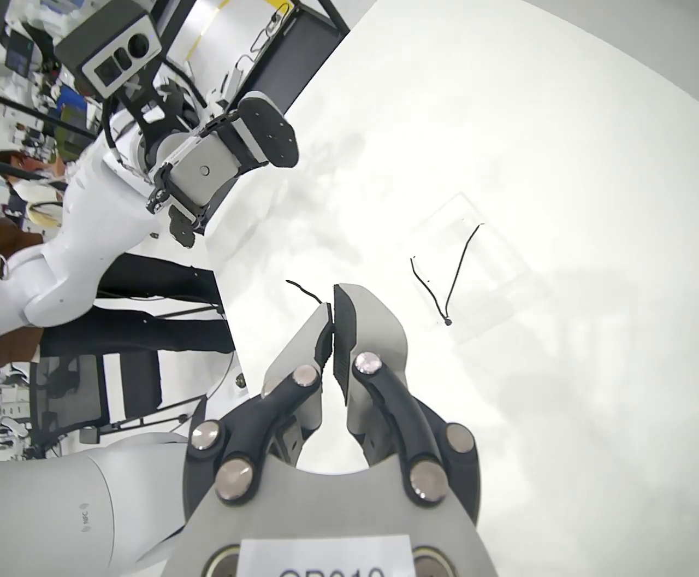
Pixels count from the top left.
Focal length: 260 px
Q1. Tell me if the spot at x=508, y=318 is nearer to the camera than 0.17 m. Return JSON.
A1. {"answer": false}

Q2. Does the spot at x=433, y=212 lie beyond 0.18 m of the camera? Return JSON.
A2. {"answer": true}

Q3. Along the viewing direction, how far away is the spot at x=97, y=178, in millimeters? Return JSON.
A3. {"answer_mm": 305}

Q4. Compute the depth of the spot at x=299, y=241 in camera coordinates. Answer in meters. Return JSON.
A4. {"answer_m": 0.395}

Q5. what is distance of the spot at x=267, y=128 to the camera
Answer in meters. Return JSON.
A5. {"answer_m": 0.203}

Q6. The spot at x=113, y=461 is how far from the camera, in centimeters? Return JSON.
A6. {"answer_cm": 40.6}

